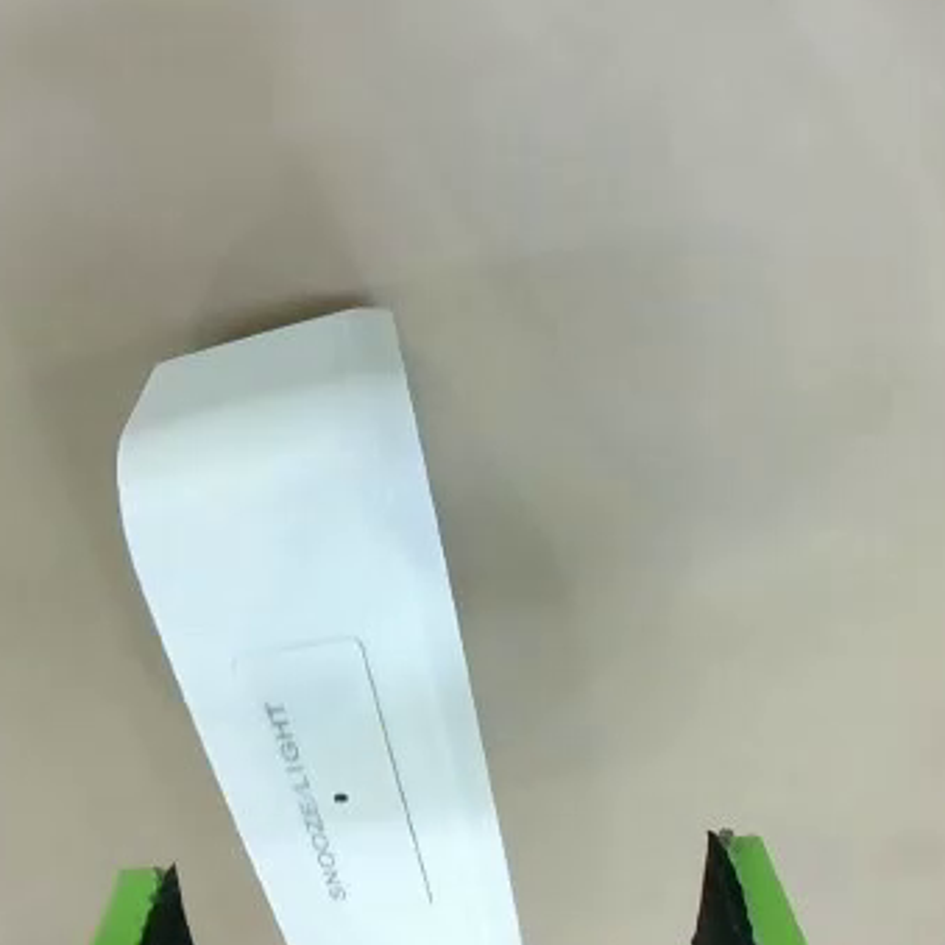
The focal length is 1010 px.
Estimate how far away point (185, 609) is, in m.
0.16
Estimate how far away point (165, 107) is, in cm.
18.4
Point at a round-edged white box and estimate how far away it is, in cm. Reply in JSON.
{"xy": [305, 634], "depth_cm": 15.9}
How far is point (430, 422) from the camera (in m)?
0.22
